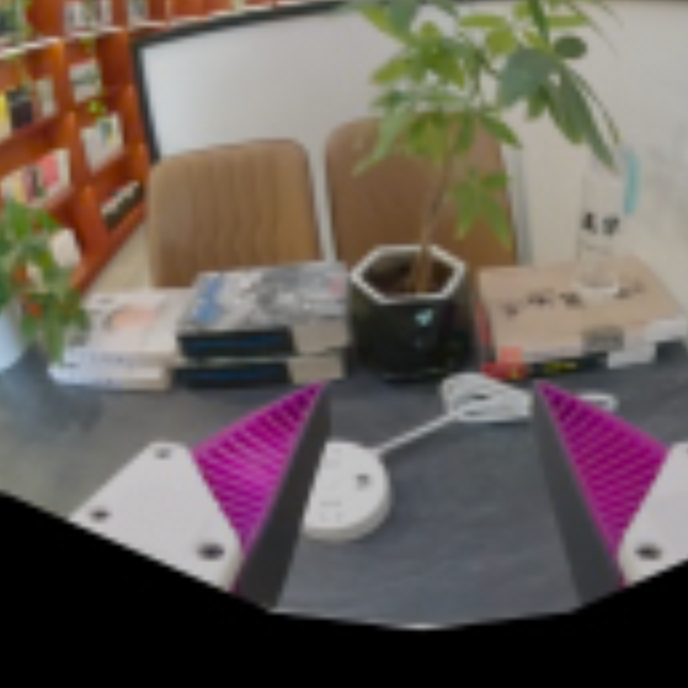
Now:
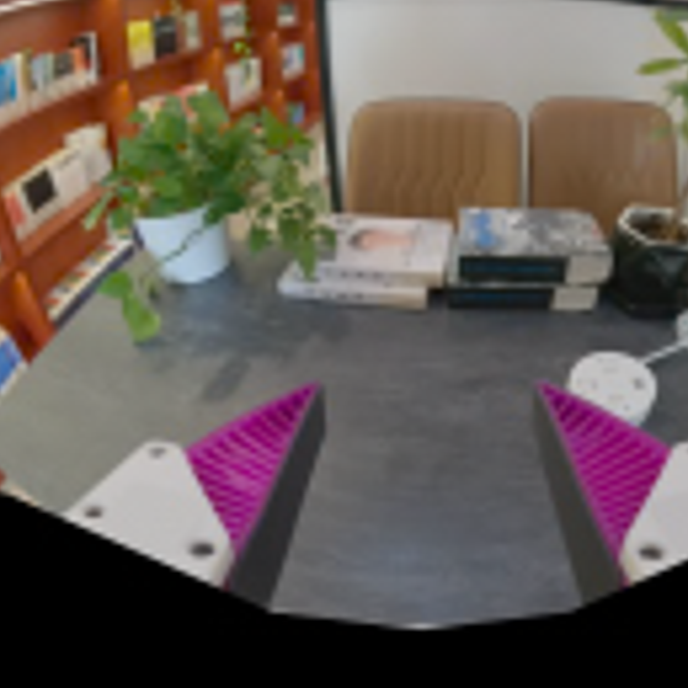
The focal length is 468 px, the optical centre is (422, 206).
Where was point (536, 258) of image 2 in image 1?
[254, 330]
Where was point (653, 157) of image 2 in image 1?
[473, 169]
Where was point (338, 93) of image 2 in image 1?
[162, 147]
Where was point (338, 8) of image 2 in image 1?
[154, 58]
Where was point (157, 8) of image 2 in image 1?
[8, 80]
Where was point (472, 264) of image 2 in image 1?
[192, 342]
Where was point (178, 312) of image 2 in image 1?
out of view
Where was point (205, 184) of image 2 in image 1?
out of view
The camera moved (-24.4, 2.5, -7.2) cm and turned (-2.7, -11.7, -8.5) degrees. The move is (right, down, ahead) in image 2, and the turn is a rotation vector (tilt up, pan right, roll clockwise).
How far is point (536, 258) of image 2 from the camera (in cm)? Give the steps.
Match in image 1: (254, 330)
Lens distortion: too large to triangulate
Depth by eye ≈ 58.0 cm
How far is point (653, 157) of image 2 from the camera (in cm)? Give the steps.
Match in image 1: (473, 169)
Lens distortion: too large to triangulate
Depth by eye ≈ 108.9 cm
